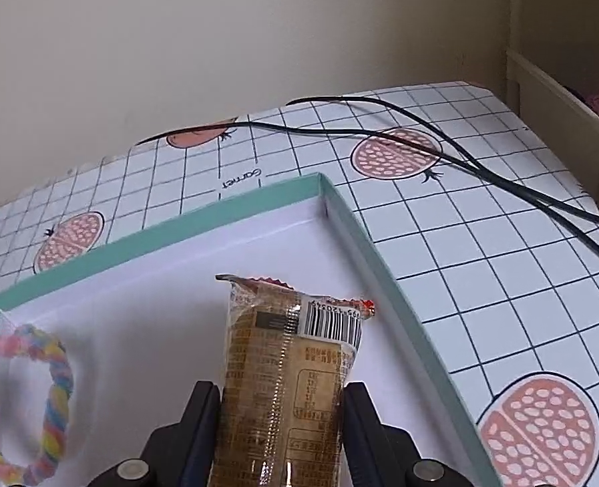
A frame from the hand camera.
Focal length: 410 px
Would pixel (272, 11) be more than 0.8 meters from the camera in this shot? Write 1 for yes and 0 for no. -> 0
How far do you reckon pixel (393, 106) is from pixel (183, 458) in metres? -> 0.315
in the picture how much farther away pixel (572, 479) is than pixel (183, 458)
In metres, please. -> 0.045
depth of pixel (99, 321)
In metres, please. -> 0.218
